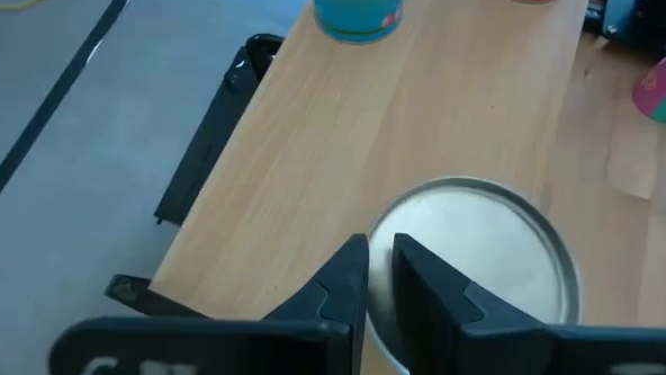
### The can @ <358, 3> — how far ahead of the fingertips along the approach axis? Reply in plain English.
Along the gripper's pointing direction, the can @ <358, 3> lies ahead of the fingertips by 0.161 m.

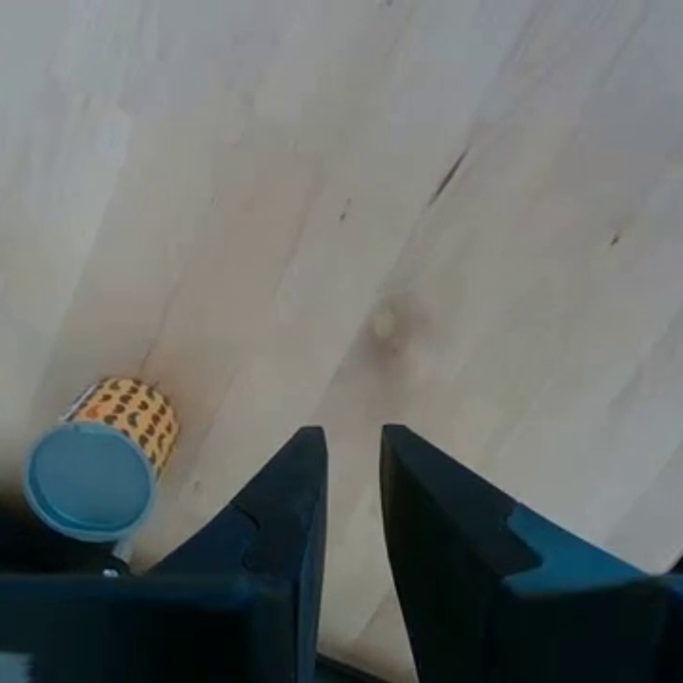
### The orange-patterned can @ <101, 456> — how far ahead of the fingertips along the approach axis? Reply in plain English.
Along the gripper's pointing direction, the orange-patterned can @ <101, 456> lies ahead of the fingertips by 0.158 m.

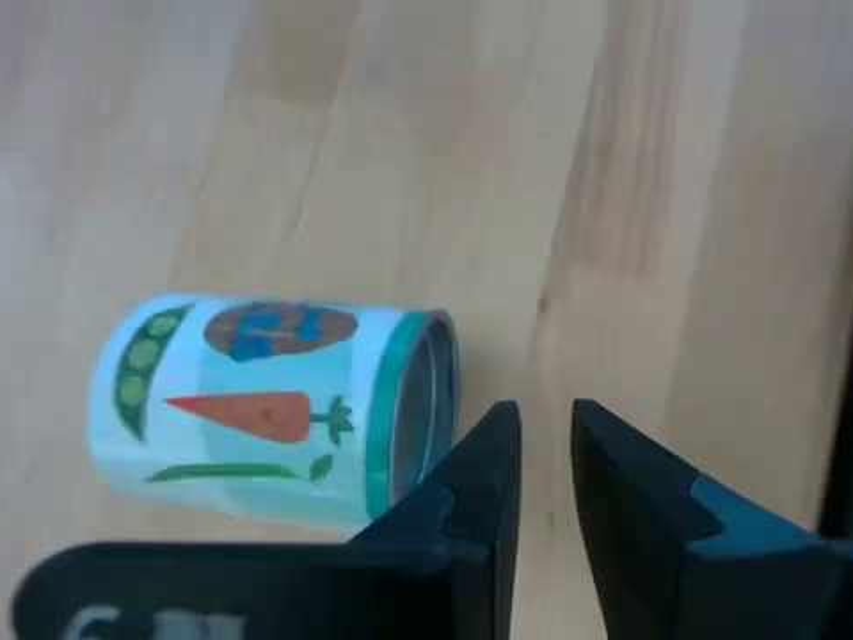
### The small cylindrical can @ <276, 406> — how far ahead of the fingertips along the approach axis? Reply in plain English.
Along the gripper's pointing direction, the small cylindrical can @ <276, 406> lies ahead of the fingertips by 0.026 m.

